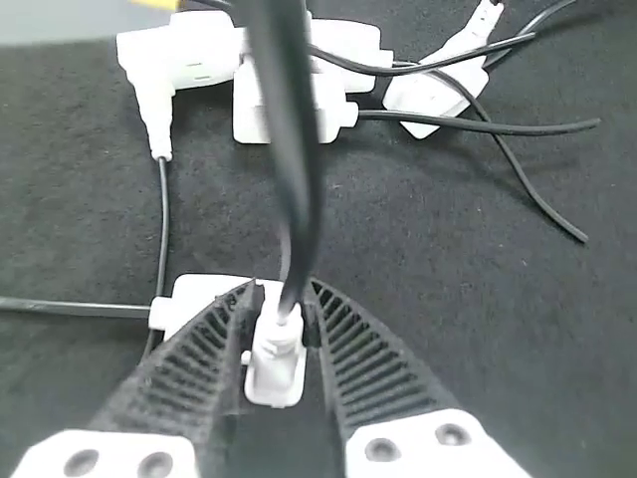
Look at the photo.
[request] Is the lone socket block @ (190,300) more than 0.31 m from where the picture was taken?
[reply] No.
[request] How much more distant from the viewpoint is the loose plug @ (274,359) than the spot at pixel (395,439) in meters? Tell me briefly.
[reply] The loose plug @ (274,359) sits 0.04 m further back.
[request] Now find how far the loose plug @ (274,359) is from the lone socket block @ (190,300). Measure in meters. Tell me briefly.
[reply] Roughly 0.06 m in a straight line.
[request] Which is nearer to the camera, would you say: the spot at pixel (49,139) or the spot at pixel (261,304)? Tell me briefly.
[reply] That would be the spot at pixel (261,304).
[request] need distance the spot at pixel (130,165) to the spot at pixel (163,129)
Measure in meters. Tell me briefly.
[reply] That's roughly 0.02 m.
